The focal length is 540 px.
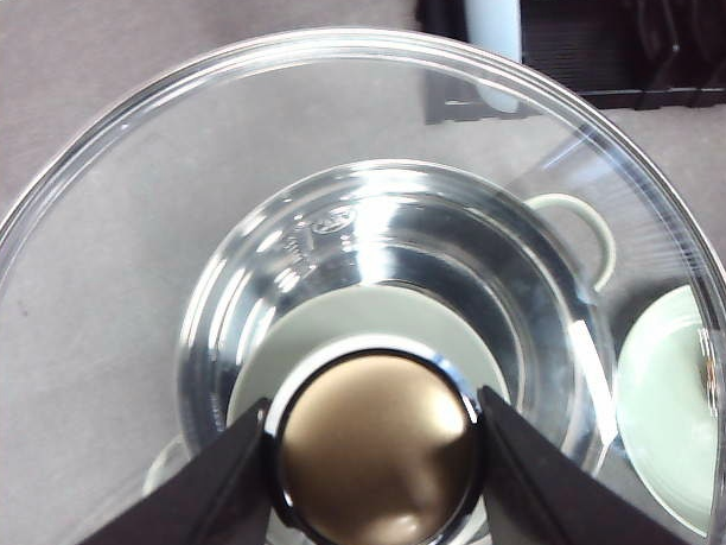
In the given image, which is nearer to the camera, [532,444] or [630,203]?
[532,444]

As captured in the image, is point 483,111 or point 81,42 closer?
point 483,111

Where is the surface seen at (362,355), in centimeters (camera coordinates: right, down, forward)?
(0.0, 1.7, 10.9)

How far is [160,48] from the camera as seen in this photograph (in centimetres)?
51.1

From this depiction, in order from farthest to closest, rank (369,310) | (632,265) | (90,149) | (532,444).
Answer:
(632,265)
(90,149)
(369,310)
(532,444)

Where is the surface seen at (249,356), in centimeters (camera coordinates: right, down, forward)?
(-2.8, 2.1, 13.3)

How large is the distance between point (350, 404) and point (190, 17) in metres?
0.515

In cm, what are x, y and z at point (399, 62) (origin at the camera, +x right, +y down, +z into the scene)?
(1.2, -6.7, 17.2)

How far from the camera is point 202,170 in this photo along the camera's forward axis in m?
0.480

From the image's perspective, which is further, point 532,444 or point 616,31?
point 616,31

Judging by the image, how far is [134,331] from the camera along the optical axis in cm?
44.3

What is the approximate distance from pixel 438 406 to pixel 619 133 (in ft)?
0.372

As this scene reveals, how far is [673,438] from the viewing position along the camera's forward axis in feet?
1.372

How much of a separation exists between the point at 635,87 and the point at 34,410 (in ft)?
1.868

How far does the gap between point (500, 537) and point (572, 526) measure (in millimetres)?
35

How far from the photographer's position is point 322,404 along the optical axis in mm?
107

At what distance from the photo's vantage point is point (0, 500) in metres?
0.410

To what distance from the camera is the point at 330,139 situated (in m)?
0.481

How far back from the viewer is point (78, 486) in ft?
1.353

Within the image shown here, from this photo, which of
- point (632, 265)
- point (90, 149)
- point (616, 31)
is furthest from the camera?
point (616, 31)

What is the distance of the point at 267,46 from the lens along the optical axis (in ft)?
0.547

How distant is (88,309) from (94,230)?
0.067 meters

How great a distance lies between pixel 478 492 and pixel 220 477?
5.0 cm
